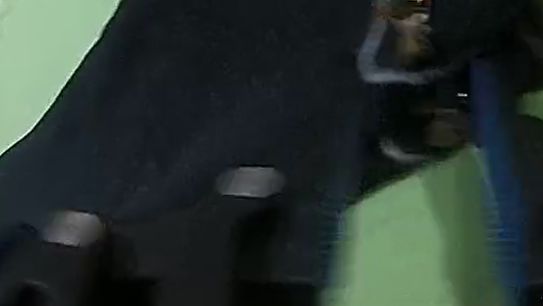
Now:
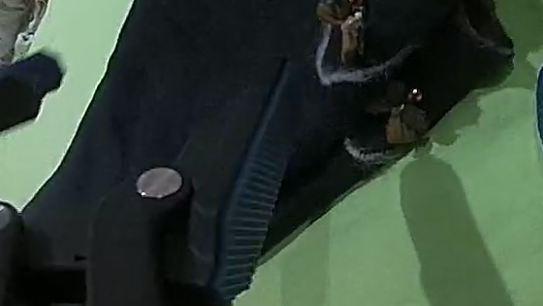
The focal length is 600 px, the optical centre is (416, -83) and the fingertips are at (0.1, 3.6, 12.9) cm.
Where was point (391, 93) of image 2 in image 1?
[441, 94]
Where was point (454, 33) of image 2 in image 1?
[511, 39]
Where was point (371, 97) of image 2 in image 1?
[419, 98]
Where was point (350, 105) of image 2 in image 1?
[393, 104]
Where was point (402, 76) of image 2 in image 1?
[458, 79]
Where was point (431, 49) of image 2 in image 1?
[487, 54]
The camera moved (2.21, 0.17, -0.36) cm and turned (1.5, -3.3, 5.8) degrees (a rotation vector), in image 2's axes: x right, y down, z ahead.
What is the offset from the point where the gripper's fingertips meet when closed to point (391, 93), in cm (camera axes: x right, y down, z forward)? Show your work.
Same point in image 1: (441, 94)
Lens distortion: small
Corrected for the turn = (441, 94) rotated by (-1.5, 3.3, -5.8) degrees = (495, 107)
Disparity in x = 495 - 391 = 104 px
Pixels from centre = 495 - 416 = 79 px
Depth = (focal length × move right - pixels from centre × move ahead) / disparity = (600 × 2.21 - 79 × (-0.36)) / 104 = (1326 - (-28.44)) / 104 = 1354.44 / 104 = 13.0 cm
Right of the camera ≈ -0.5 cm
Down from the camera ≈ 4.0 cm
Offset = (right, down, depth) - fingertips = (-0.5, 4.0, 13.0) - (0.1, 3.6, 12.9) = (-0.6, 0.4, 0.1) cm
Is that point where the fingertips would close? yes
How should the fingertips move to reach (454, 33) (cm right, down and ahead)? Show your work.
Same point in image 1: (511, 39)
Lens distortion: small
Corrected for the turn = (511, 39) rotated by (-1.5, 3.3, -5.8) degrees = (560, 45)
Disparity in x = 560 - 454 = 106 px
Pixels from centre = 560 - 416 = 144 px
Depth = (focal length × move right - pixels from centre × move ahead) / disparity = (600 × 2.21 - 144 × (-0.36)) / 106 = (1326 - (-51.84)) / 106 = 1377.84 / 106 = 13.0 cm
Right of the camera = (x - centre x) × depth / focal length = (454 - 416) × 13.0 / 600 = 0.8 cm
Down from the camera = (y - centre y) × depth / focal length = (33 - (-83)) × 13.0 / 600 = 2.5 cm
Offset = (right, down, depth) - fingertips = (0.8, 2.5, 13.0) - (0.1, 3.6, 12.9) = (0.7, -1.1, 0.1) cm
Is that point where the fingertips would close? maybe
